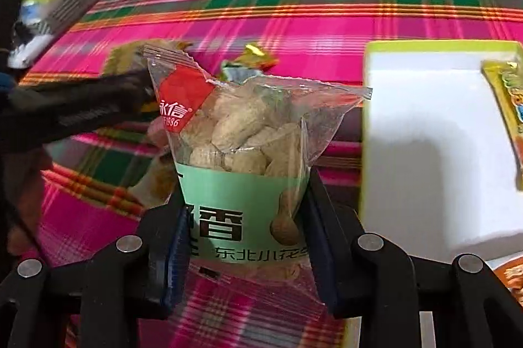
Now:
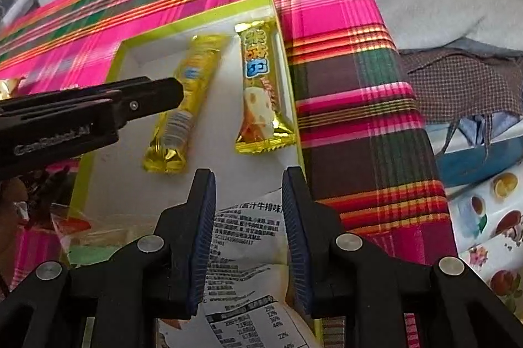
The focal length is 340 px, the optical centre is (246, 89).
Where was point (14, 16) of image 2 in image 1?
out of view
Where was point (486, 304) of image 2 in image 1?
on the gripper
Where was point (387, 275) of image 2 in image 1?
on the gripper
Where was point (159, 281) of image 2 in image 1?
on the gripper
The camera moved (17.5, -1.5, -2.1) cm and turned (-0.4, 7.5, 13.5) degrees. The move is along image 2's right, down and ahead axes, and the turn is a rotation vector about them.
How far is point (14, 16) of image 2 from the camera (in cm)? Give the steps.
Match in image 1: out of view, so can't triangulate
Estimated depth: about 79.0 cm
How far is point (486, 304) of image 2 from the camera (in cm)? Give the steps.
Match in image 1: it moves with the camera, so can't triangulate
Estimated depth: about 4.9 cm
